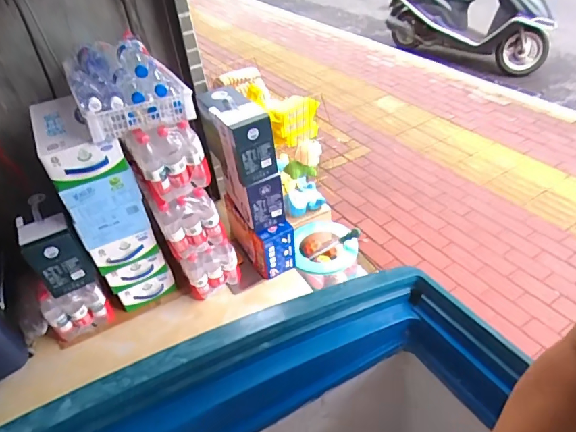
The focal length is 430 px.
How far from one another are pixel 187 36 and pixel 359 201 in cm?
121.4

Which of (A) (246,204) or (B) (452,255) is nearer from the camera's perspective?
(A) (246,204)

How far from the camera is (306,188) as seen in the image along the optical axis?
5.897ft

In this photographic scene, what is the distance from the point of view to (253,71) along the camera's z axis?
172.4 centimetres

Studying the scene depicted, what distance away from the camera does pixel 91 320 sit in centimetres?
142.3

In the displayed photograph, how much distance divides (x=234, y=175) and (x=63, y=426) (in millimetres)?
1110

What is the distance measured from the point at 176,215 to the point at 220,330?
919 millimetres

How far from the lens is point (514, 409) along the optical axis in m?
0.34

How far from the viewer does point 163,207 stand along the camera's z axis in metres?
1.27

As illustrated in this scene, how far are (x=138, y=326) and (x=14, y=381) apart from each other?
388 millimetres

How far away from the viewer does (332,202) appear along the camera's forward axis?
7.337 feet

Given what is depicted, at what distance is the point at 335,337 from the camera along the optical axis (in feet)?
1.53

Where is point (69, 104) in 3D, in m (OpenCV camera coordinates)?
(-0.621, -0.318, 1.216)

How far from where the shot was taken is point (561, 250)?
6.371 ft

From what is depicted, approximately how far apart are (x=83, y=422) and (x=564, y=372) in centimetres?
38.4

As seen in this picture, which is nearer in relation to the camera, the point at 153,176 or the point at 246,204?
the point at 153,176

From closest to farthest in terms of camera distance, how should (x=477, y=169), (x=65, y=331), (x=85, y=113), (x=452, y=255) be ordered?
(x=85, y=113) → (x=65, y=331) → (x=452, y=255) → (x=477, y=169)

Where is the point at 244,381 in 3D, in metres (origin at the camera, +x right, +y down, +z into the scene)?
(-0.042, 0.160, 0.411)

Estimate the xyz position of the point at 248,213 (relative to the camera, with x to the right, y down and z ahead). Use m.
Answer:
(-0.133, -0.008, 1.449)

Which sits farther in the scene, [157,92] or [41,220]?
[41,220]

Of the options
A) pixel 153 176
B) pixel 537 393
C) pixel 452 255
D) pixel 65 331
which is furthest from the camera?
pixel 452 255

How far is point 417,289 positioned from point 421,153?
91.50 inches

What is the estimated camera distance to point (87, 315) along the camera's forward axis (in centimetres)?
140.8
